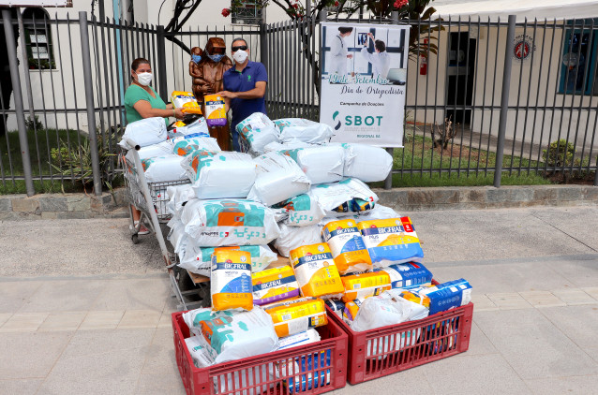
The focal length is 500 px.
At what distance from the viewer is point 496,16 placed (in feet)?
29.9

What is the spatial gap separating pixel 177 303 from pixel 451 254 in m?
2.68

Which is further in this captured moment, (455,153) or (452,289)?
(455,153)

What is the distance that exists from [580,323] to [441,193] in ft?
9.76

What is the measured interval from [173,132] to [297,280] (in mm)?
2394

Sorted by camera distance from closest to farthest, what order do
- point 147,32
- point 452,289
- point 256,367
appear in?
1. point 256,367
2. point 452,289
3. point 147,32

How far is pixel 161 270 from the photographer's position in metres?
4.55

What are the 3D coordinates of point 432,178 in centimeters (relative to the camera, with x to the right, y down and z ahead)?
(182, -26, 685)

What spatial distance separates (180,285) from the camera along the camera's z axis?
3807 millimetres

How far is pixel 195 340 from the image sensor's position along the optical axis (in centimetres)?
286

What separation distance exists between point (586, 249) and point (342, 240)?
3154mm

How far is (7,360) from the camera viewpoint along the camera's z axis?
314 cm

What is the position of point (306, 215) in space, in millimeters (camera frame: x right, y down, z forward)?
(48, 124, 3416)

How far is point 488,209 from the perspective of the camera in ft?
21.4

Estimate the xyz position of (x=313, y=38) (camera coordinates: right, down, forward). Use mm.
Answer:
(168, -1838, 5812)

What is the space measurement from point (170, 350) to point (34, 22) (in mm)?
4208

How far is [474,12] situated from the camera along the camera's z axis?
9844mm

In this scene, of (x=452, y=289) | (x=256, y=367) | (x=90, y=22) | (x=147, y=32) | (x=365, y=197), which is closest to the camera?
(x=256, y=367)

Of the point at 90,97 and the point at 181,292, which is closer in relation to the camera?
the point at 181,292

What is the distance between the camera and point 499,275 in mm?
4438

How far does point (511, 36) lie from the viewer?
248 inches

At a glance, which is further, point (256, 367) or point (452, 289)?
point (452, 289)

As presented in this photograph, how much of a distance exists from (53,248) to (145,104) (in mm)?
1740
